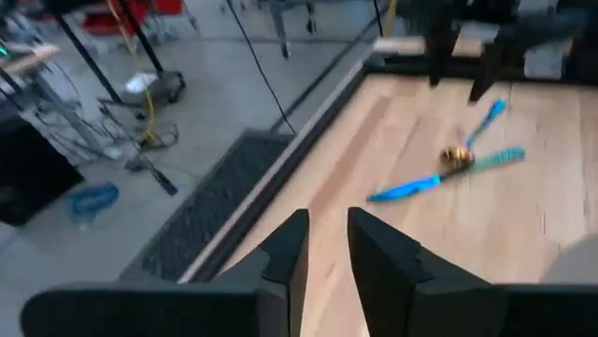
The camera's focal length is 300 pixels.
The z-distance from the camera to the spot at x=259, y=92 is 8.4ft.
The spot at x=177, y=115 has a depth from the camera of 8.4ft.
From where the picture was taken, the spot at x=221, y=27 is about 13.4ft away.
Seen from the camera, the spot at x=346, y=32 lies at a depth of 10.1ft.
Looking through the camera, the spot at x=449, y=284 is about 0.2ft away.
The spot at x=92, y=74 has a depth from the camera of 10.3ft.
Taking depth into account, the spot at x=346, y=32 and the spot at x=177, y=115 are 6.1ft apart.
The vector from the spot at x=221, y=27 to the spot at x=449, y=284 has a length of 15.1ft.
